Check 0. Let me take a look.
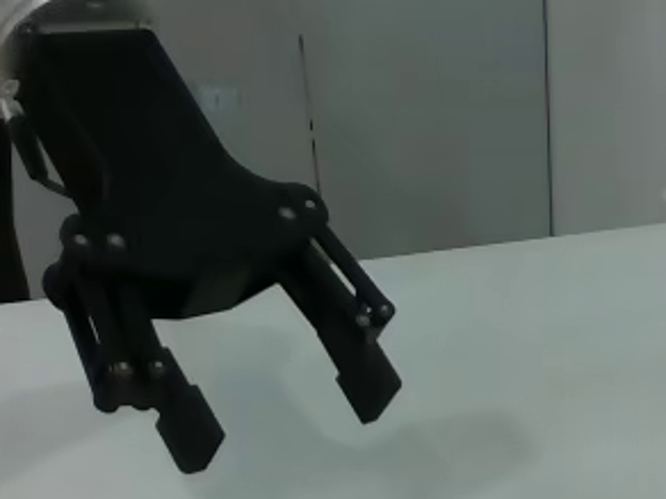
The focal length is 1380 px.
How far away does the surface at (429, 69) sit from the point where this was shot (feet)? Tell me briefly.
It's roughly 6.9 feet from the lens.
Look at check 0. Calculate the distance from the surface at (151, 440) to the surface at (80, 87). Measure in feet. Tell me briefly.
I'd say 0.6 feet.
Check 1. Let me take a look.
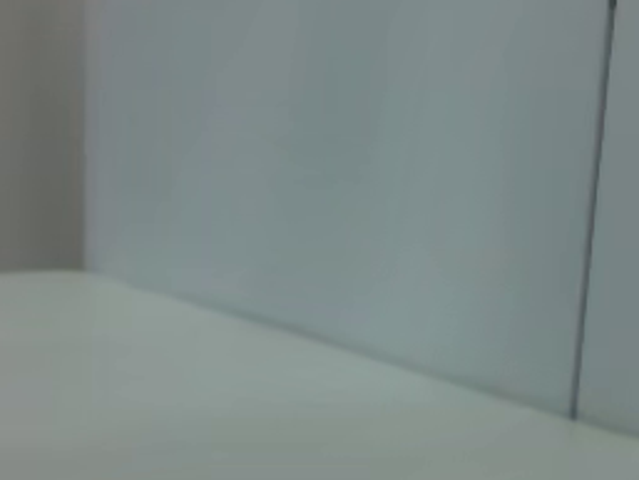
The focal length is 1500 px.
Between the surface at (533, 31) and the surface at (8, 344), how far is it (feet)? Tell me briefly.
1.0 feet
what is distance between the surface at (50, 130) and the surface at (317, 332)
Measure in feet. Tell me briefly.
Around 1.8 feet.
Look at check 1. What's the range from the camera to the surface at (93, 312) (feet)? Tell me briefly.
I'd estimate 2.7 feet.
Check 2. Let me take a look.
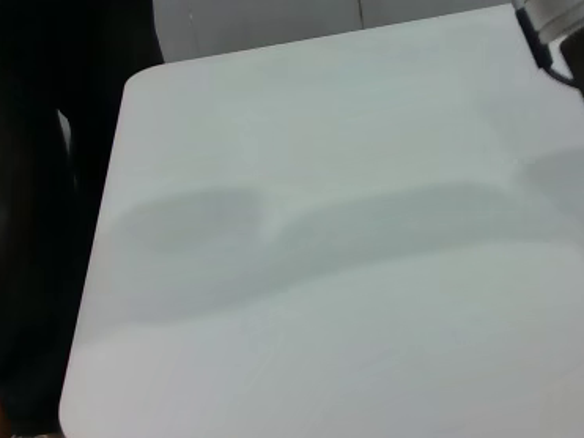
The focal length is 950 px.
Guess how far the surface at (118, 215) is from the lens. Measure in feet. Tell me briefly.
Around 1.7 feet.
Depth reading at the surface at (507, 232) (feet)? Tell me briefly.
The depth is 1.5 feet.
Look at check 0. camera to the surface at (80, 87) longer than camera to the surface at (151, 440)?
Nope
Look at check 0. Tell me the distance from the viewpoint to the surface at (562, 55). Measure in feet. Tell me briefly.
Close to 6.6 feet.
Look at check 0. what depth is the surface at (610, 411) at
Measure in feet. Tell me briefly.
Somewhere near 1.9 feet.
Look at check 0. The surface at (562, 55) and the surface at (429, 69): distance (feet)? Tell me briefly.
Looks like 0.7 feet.
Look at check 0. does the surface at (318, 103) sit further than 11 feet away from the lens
Nope
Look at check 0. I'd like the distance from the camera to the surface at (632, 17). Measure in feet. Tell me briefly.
Looks like 5.6 feet.
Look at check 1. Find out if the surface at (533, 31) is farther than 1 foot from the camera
Yep
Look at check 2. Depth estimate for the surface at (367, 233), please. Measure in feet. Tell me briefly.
It's 1.5 feet away.
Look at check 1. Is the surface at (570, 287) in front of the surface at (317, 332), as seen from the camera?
Yep
